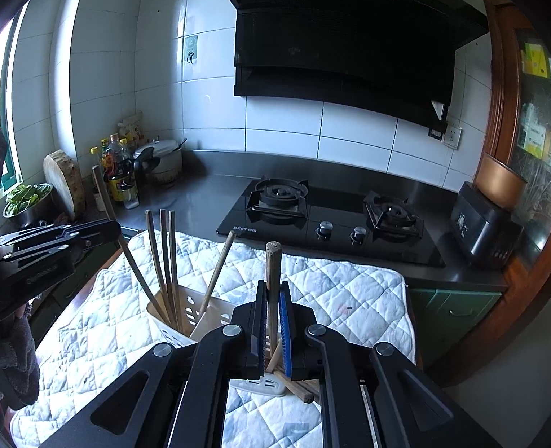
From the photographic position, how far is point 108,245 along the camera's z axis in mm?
663

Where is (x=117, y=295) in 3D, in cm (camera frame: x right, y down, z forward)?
(-35.3, 15.8, 38.7)

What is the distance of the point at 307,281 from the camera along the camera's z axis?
0.472m

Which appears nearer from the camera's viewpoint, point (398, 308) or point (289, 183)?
point (398, 308)

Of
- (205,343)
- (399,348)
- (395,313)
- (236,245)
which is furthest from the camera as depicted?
(236,245)

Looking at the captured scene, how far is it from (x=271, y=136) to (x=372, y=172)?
0.472 m

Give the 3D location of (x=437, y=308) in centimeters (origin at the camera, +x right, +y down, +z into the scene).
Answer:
(55.6, 28.1, 56.5)

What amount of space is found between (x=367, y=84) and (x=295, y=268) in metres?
0.732

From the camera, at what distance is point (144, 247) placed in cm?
53.5

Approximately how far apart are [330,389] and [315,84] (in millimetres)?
904

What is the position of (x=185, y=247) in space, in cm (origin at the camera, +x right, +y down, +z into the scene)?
(-23.5, 6.0, 54.3)

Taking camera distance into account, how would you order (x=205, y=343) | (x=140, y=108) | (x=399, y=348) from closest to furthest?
(x=205, y=343) < (x=399, y=348) < (x=140, y=108)

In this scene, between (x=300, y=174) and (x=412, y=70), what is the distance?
68.8cm

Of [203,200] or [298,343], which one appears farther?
[203,200]

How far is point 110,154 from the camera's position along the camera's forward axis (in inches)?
26.64

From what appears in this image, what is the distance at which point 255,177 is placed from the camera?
1.021m

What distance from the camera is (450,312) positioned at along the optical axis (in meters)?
0.560

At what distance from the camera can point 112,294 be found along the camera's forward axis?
0.387 m

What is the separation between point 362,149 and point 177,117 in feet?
2.914

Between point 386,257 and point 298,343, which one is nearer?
point 298,343

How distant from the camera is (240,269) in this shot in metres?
0.494

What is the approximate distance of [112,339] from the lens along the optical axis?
297 mm

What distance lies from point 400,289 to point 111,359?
0.633 metres
